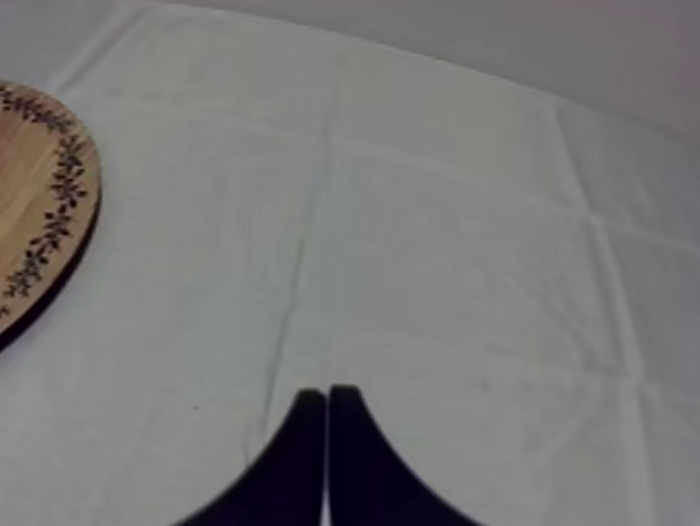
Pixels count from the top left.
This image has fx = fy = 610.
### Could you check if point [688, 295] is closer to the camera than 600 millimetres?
yes

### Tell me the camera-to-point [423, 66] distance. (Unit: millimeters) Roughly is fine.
approximately 593 millimetres

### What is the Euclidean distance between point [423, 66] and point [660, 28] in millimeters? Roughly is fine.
approximately 268 millimetres

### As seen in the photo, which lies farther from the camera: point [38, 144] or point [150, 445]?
point [38, 144]

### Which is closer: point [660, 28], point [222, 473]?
point [222, 473]

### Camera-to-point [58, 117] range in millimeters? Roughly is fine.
approximately 398 millimetres

